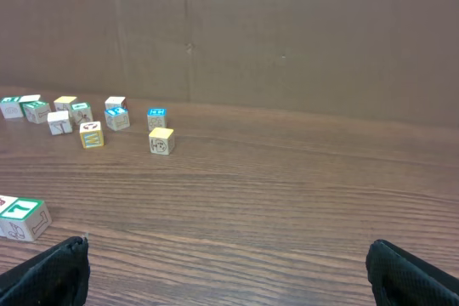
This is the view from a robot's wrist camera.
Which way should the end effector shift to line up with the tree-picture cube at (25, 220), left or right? Left, that's it.
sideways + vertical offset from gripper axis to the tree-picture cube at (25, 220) Move 208 mm left and 103 mm down.
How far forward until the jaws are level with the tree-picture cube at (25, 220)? That'd be 144 mm.
